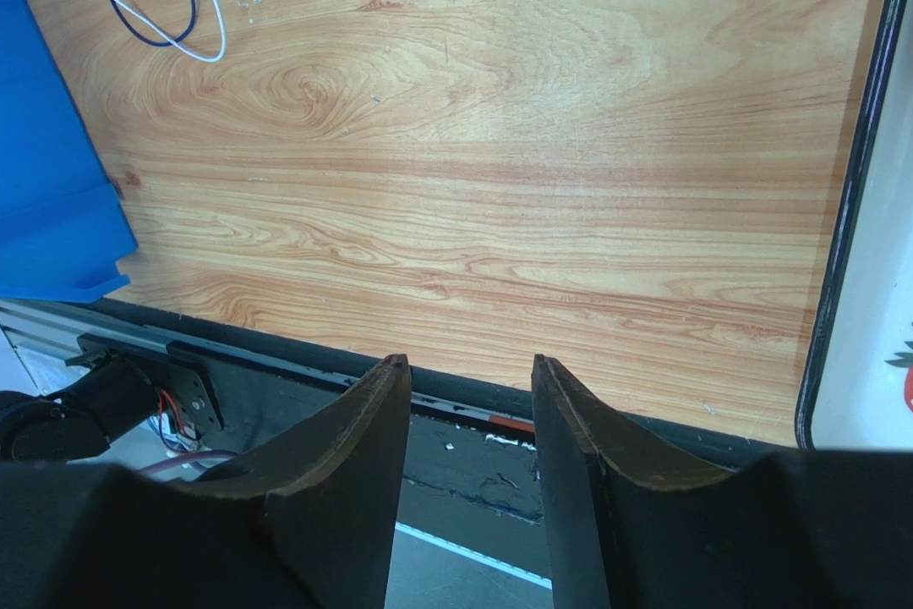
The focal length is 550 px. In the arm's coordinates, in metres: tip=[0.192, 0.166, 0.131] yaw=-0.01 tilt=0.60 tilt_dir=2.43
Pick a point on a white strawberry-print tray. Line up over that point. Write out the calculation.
White strawberry-print tray: pixel (911, 370)
Going straight down, the gripper lands at: (596, 223)
Error right in the image ≈ 0.126 m
Error up in the image ≈ -0.037 m
Image right, in the arm's axes = (cos(yaw), sin(yaw)) = (cos(-0.01), sin(-0.01)) = (1.000, -0.010)
Image up, in the arm's axes = (-sin(yaw), cos(yaw)) = (0.010, 1.000)
Move = error right · image right + error up · image up = 0.126 · (1.000, -0.010) + (-0.037) · (0.010, 1.000) = (0.126, -0.038) m
New position = tip + move = (0.192, 0.166) + (0.126, -0.038) = (0.318, 0.128) m
Distance to move = √(0.126² + (-0.038)²) = 0.132 m
Already lined up (within 0.02 m)? 0.132 ≥ 0.02, so no
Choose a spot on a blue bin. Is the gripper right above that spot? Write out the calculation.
Blue bin: pixel (35, 238)
Going straight down, the gripper lands at: (596, 223)
Error right in the image ≈ -0.365 m
Error up in the image ≈ -0.049 m
Image right, in the arm's axes = (cos(yaw), sin(yaw)) = (cos(-0.01), sin(-0.01)) = (1.000, -0.010)
Image up, in the arm's axes = (-sin(yaw), cos(yaw)) = (0.010, 1.000)
Move = error right · image right + error up · image up = -0.365 · (1.000, -0.010) + (-0.049) · (0.010, 1.000) = (-0.365, -0.045) m
New position = tip + move = (0.192, 0.166) + (-0.365, -0.045) = (-0.173, 0.121) m
Distance to move = √((-0.365)² + (-0.045)²) = 0.368 m
Lined up (within 0.02 m)? 0.368 ≥ 0.02, so no
